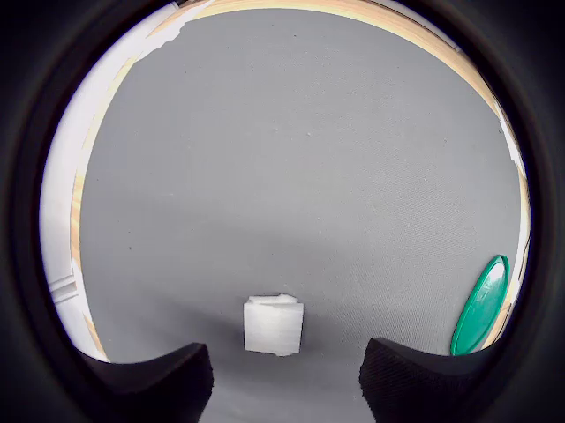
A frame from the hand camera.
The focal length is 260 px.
**Question:** Please report the distance between the lens and point (241, 285). I need it in millimetres. Digits only.
**Answer:** 106

**Question:** Estimate how far from the lens point (168, 67) is. I need it in millimetres. Digits only.
**Answer:** 109

**Question:** Give an estimate of the distance between point (463, 293) and point (241, 285). I need it in millimetres. Digits only.
**Answer:** 126

**Question:** How far away from the viewer does point (107, 202) sit, in millimetres? Digits only.
**Answer:** 114

**Question:** How far do you reckon point (107, 202) is from point (168, 67), in millimetres? Digits only.
**Answer:** 97

**Question:** More than 60 mm between the camera and point (236, 152)?
**Answer:** Yes

**Question:** Distance, point (254, 384) to point (147, 227), in millimetres? Digits only.
**Answer:** 105

**Question:** Estimate depth: point (147, 227). I need it in millimetres. Digits only.
**Answer:** 110

